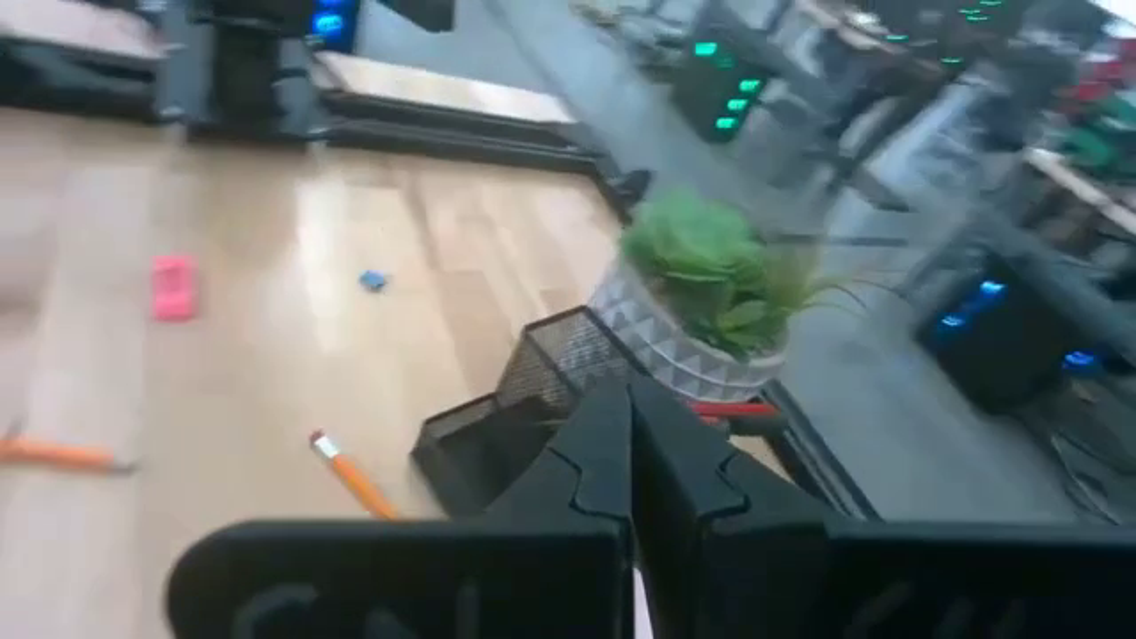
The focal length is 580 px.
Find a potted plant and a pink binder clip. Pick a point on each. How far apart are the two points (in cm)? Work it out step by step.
Potted plant: pixel (700, 295), depth ≈ 34.5 cm
Pink binder clip: pixel (174, 302), depth ≈ 35.6 cm
Offset in the image plane ≈ 32.4 cm
Depth offset = 35.6 - 34.5 = 1.1 cm
Straight-line distance = √(offset in the image plane² + depth offset²) = √(32.4² + 1.1²) = 32.4 cm
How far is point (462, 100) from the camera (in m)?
0.682
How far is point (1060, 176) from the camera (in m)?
2.525
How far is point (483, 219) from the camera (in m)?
0.553
